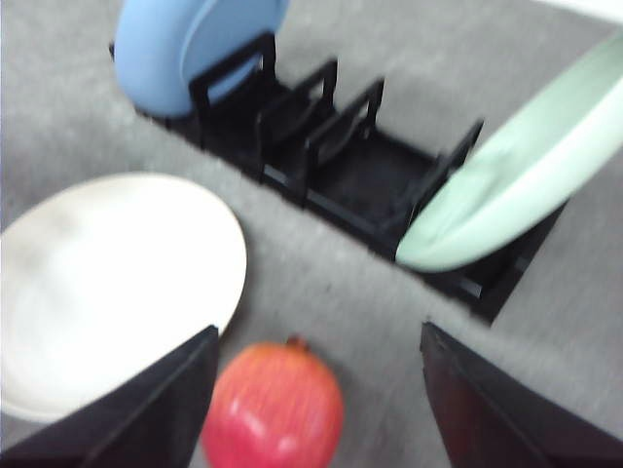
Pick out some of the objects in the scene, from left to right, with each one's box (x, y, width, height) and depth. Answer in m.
white plate: [1, 174, 245, 248], 0.349 m
blue plate: [115, 0, 174, 117], 0.324 m
black dish rack: [137, 33, 427, 290], 0.406 m
red pomegranate: [202, 337, 142, 131], 0.222 m
light green plate: [396, 33, 227, 239], 0.319 m

